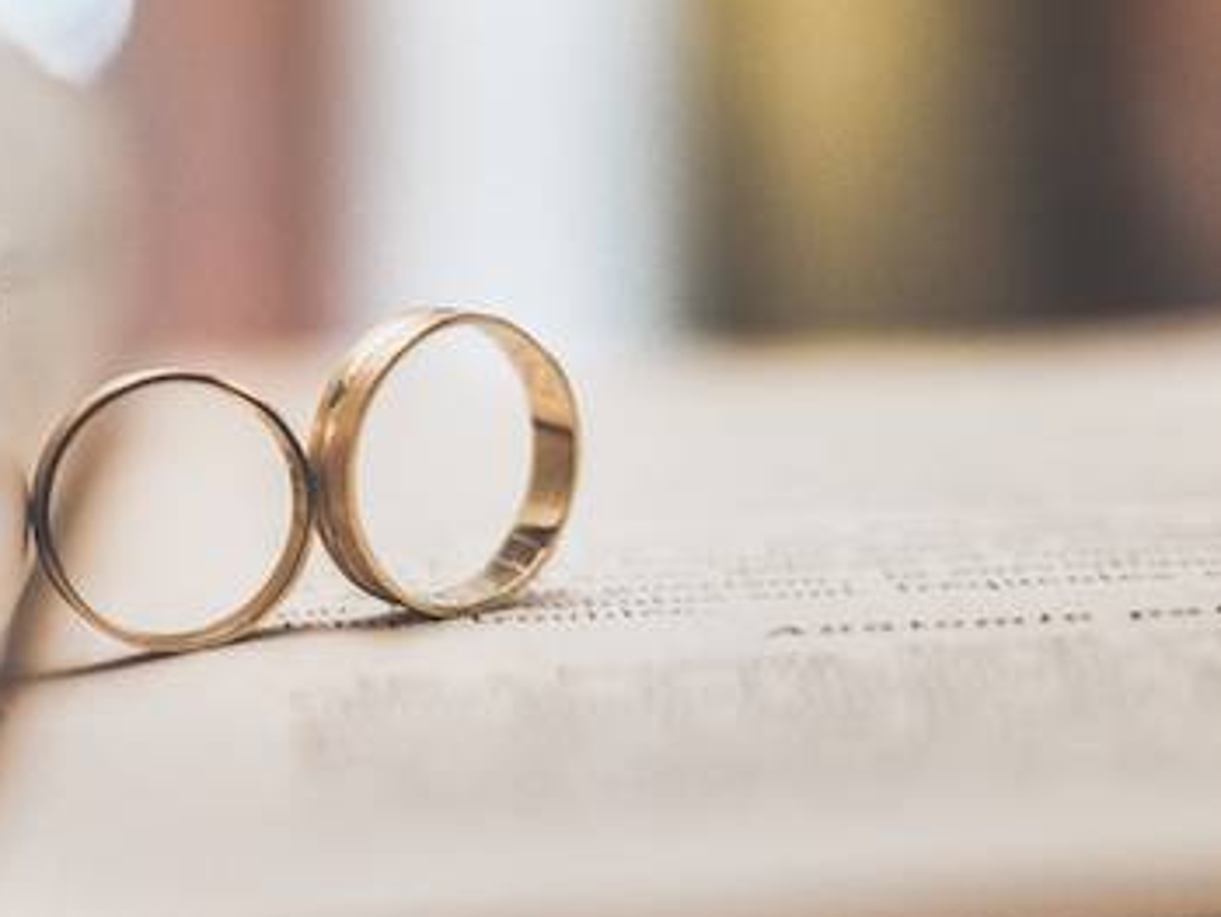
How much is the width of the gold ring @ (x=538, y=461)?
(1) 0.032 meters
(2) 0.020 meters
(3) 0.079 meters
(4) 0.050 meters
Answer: 2
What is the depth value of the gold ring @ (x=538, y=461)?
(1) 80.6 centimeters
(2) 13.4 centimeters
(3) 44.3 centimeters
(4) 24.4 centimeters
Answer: 4
